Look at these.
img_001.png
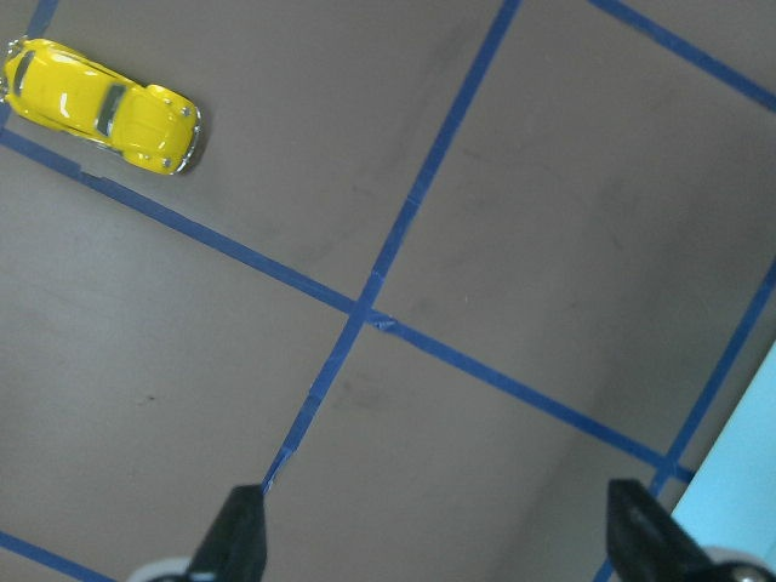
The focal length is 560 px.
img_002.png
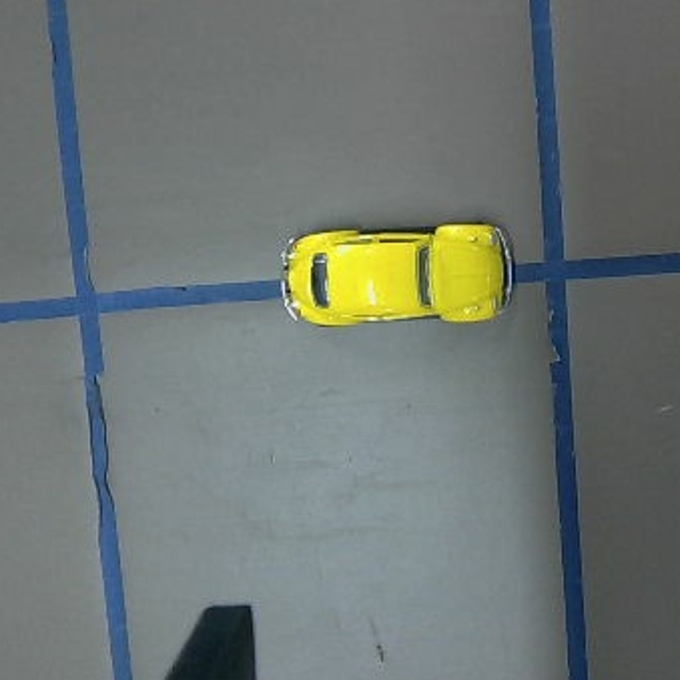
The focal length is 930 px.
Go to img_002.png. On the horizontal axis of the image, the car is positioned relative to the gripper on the left.
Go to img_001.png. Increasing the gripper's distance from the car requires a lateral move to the right.
